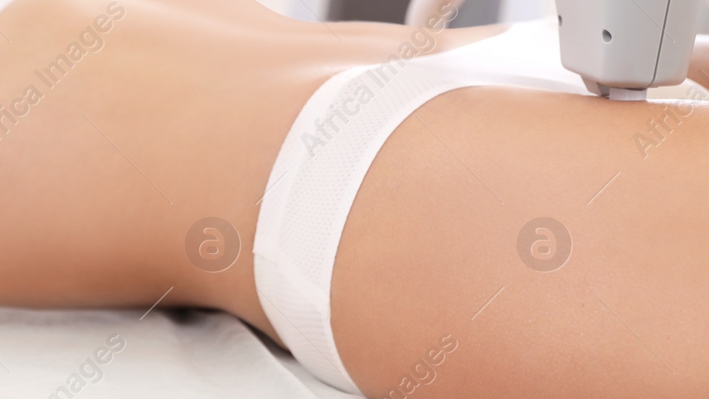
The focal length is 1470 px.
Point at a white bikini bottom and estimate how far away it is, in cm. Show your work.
Location: (350, 154)
Endpoints: (259, 294), (545, 19)
Size in pixels = sqrt((545 - 259)^2 + (294 - 19)^2) = 397 px
Real size: about 23.8 cm
Depth = focal length * real size / size in pixels = 1470 * 23.8 / 397 = 88.1 cm
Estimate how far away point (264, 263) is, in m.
0.878
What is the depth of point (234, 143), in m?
0.922
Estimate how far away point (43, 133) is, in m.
0.971
